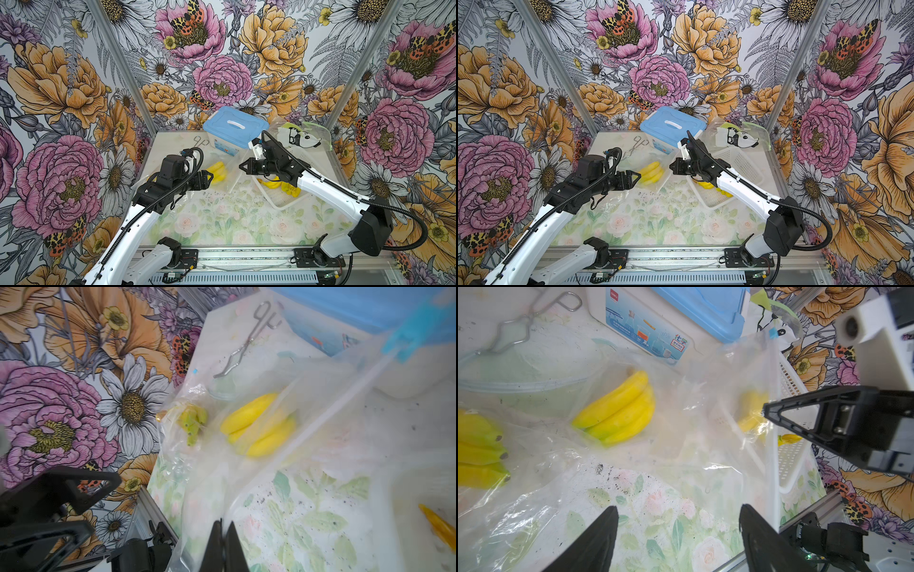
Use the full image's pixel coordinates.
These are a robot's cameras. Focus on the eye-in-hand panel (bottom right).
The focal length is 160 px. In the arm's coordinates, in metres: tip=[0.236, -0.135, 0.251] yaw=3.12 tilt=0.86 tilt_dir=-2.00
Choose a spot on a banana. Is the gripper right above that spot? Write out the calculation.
Banana: at (620, 414)
Going straight down, the gripper lands at: (627, 489)
Error right in the picture ~ -0.030 m
Error up in the picture ~ 0.122 m
Picture right, in the arm's axes = (cos(yaw), sin(yaw)) = (cos(3.12), sin(3.12)) = (-1.000, 0.022)
Picture up, in the arm's axes = (-sin(yaw), cos(yaw)) = (-0.022, -1.000)
Move = error right * picture right + error up * picture up = -0.030 * (-1.000, 0.022) + 0.122 * (-0.022, -1.000) = (0.027, -0.123) m
Target = tip + move = (0.236, -0.135) + (0.027, -0.123) = (0.263, -0.258) m
Distance to move = sqrt(0.027**2 + (-0.123)**2) = 0.126 m
Lined up (within 0.02 m)? 0.126 >= 0.02, so no
